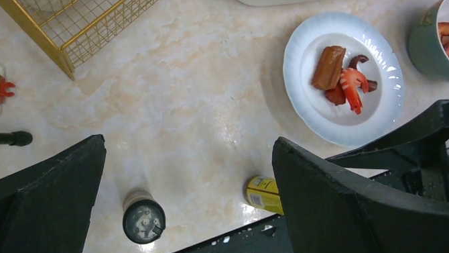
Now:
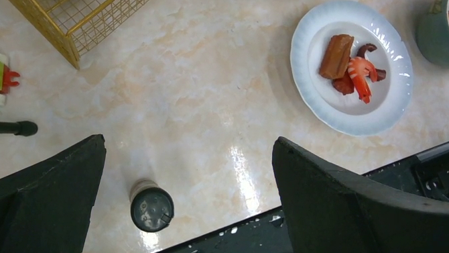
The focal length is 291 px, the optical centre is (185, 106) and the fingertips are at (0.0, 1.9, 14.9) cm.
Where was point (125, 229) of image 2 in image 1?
[118, 238]
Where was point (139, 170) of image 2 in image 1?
[132, 180]
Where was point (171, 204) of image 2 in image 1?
[163, 216]
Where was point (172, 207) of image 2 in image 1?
[164, 219]
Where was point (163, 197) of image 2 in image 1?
[155, 209]
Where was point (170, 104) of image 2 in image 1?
[164, 114]
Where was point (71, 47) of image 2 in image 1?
[65, 60]
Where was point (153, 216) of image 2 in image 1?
[145, 228]
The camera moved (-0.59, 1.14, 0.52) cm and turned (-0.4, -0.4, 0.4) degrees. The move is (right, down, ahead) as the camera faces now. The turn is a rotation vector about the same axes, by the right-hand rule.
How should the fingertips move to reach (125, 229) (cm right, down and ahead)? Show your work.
Same point in image 1: (118, 238)
Lens distortion: small
Without the rotation = (118, 238) rotated by (0.4, 0.4, -0.4) degrees = (121, 236)
Disparity in y = 236 - 229 = 7 px, too small to triangulate
Depth: about 36.1 cm
Right of the camera = (x - centre x) * depth / focal length = (125 - 185) * 36.1 / 291 = -7.4 cm
Down from the camera = (y - centre y) * depth / focal length = (229 - 106) * 36.1 / 291 = 15.3 cm
Offset = (right, down, depth) - fingertips = (-7.4, 15.3, 36.1) - (0.0, 1.9, 14.9) = (-7.4, 13.4, 21.2) cm
Would closing now pinch that exact spot? no
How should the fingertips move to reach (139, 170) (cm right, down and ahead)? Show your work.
Same point in image 1: (132, 180)
Lens distortion: small
Without the rotation = (132, 180) rotated by (0.4, 0.4, -0.4) degrees = (135, 178)
Disparity in y = 178 - 170 = 8 px, too small to triangulate
Depth: about 37.6 cm
Right of the camera = (x - centre x) * depth / focal length = (139 - 185) * 37.6 / 291 = -5.9 cm
Down from the camera = (y - centre y) * depth / focal length = (170 - 106) * 37.6 / 291 = 8.3 cm
Offset = (right, down, depth) - fingertips = (-5.9, 8.3, 37.6) - (0.0, 1.9, 14.9) = (-5.9, 6.4, 22.7) cm
Would closing now pinch that exact spot? no
